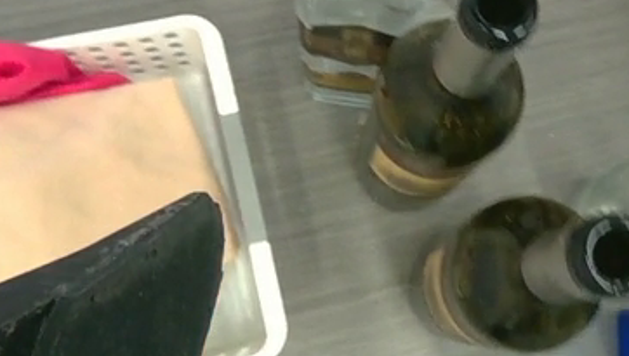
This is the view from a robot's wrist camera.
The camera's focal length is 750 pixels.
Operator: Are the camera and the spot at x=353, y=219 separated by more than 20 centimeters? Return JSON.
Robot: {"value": true}
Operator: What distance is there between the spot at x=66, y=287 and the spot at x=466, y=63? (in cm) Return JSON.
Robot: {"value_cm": 20.6}
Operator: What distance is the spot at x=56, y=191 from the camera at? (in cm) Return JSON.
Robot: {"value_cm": 43.8}
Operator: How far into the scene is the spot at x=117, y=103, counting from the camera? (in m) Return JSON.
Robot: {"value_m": 0.467}
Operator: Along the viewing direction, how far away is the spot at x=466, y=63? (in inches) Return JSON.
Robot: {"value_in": 11.1}
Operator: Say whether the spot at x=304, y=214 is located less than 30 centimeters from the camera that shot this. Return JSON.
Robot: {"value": false}
